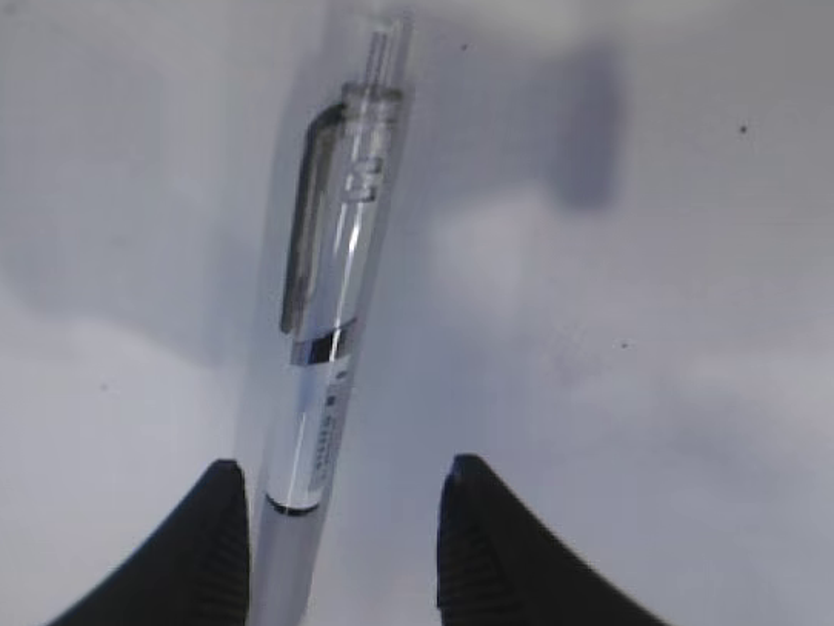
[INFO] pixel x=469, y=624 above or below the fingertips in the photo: below
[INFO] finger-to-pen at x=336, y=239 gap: 1.7 inches
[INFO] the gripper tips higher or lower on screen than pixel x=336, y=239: lower
